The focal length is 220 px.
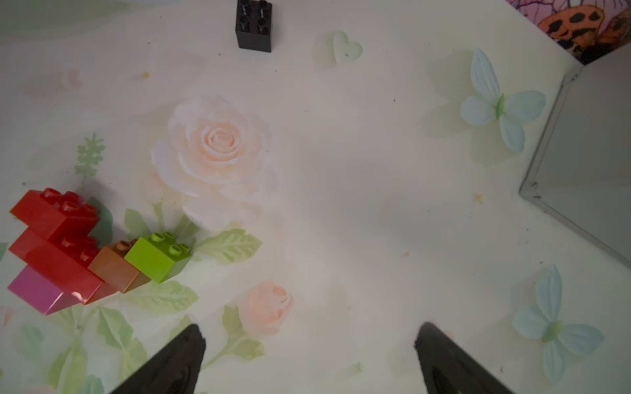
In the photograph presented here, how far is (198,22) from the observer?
0.216 m

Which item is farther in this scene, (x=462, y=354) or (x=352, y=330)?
(x=352, y=330)

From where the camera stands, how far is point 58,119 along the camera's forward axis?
19.4 centimetres

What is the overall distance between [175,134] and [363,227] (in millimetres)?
200

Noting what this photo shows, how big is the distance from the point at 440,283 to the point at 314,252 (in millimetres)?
138

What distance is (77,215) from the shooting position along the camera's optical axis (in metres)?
0.171

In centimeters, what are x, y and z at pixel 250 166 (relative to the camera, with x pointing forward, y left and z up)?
(21.4, 5.7, 3.5)

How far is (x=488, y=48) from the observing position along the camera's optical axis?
26.1 centimetres

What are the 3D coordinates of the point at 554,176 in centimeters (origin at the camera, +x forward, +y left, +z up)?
(22.1, -24.6, 2.8)

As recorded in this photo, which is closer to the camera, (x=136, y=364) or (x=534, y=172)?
(x=136, y=364)

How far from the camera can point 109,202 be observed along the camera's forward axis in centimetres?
19.5

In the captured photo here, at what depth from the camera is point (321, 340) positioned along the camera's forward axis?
0.696 ft

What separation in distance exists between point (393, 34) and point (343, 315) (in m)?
0.286

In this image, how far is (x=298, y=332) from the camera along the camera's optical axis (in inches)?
8.26

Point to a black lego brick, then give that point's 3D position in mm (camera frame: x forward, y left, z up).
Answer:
(253,27), at (203, 51, 154)

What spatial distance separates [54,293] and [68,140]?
0.121 m

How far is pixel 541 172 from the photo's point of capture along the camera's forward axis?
0.236 metres

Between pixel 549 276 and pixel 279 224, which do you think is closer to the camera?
pixel 279 224
